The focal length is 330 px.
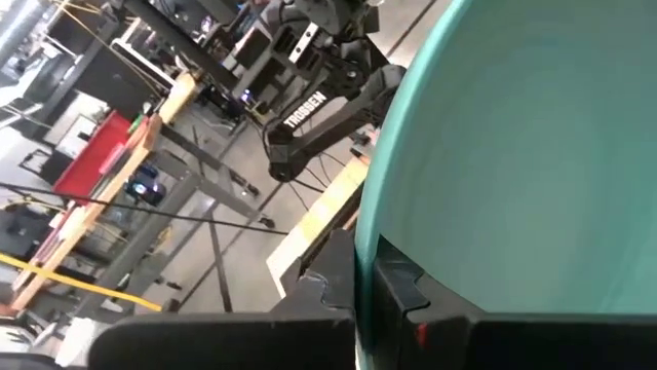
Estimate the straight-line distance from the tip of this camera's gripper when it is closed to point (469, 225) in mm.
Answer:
48

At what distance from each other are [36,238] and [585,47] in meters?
4.08

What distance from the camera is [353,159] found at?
2.406ft

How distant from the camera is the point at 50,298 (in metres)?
2.06

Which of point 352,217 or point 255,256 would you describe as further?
point 255,256

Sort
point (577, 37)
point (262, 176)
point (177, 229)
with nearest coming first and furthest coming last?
point (577, 37) < point (177, 229) < point (262, 176)

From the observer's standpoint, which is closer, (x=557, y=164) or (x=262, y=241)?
(x=557, y=164)

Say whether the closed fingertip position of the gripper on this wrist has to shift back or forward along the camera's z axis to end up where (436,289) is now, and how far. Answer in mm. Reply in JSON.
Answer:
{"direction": "back", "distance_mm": 44}

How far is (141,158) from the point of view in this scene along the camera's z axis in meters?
1.76

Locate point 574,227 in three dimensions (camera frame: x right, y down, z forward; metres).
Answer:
(0.108, 0.017, 0.146)

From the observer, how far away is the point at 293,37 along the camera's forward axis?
0.40 metres

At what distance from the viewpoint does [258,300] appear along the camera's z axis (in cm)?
209.0

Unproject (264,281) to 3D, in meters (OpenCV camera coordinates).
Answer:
(-0.436, 0.600, 2.157)

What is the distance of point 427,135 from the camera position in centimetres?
10.9

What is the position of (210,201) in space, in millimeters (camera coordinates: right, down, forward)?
(-803, 89, 2215)

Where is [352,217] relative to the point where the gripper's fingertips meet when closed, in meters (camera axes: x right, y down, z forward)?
(0.029, 0.034, 0.507)

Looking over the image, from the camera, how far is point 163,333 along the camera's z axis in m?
0.04

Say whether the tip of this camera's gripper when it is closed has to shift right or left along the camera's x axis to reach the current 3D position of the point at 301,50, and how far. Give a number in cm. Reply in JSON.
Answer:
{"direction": "left", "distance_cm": 4.6}

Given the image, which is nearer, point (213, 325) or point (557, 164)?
point (213, 325)

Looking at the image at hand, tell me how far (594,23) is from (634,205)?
0.08m

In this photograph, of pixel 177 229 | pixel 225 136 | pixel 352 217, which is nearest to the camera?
pixel 352 217

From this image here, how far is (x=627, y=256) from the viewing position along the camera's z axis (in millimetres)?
148

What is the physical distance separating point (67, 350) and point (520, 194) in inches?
113.50

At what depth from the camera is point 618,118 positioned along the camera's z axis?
134 millimetres

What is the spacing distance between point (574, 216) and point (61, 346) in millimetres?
2982

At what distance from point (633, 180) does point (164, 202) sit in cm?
213.7

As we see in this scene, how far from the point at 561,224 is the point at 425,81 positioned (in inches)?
4.16
